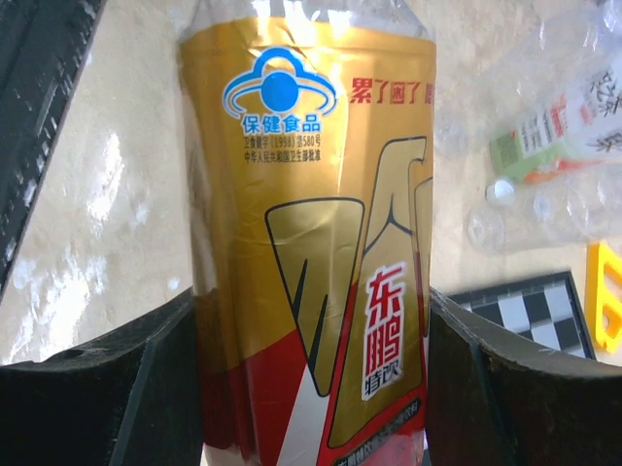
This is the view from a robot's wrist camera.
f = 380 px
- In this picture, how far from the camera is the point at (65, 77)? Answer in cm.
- 30.3 cm
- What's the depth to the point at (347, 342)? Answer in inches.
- 3.3 in
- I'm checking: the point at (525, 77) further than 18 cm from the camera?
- yes
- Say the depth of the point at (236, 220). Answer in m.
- 0.074 m
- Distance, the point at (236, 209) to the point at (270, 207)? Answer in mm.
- 7 mm
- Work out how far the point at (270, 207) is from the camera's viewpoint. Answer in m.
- 0.072 m
